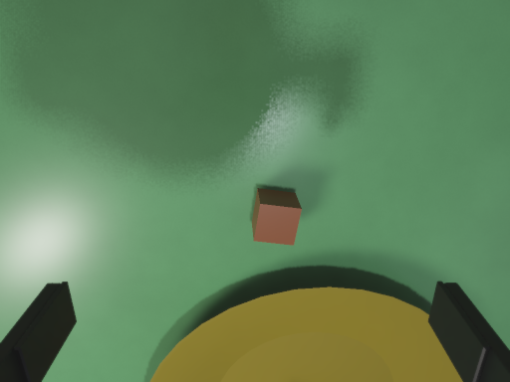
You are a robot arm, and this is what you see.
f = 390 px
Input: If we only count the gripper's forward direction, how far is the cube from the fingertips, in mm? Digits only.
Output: 107
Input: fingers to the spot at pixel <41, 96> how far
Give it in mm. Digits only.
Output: 170
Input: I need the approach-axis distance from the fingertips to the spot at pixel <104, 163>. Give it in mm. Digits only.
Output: 125
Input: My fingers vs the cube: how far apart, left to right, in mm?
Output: right by 13
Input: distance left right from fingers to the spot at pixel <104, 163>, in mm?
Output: left by 84
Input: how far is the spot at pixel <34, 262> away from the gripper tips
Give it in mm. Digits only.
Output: 194
